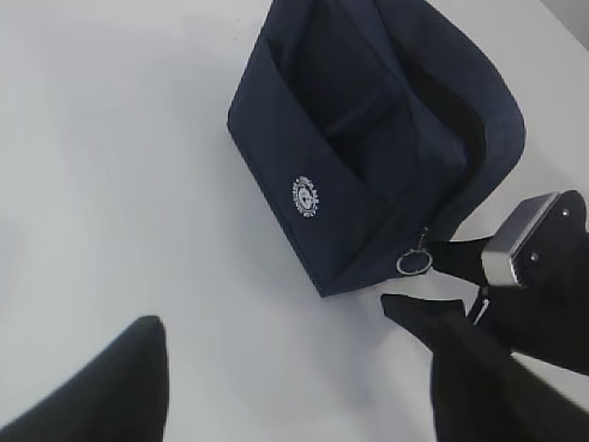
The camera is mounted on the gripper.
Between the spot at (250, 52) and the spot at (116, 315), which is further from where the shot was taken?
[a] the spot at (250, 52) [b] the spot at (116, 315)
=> a
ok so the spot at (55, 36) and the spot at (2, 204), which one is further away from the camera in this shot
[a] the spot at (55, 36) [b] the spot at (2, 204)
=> a
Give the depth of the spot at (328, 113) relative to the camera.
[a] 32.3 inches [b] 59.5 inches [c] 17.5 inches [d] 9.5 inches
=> c
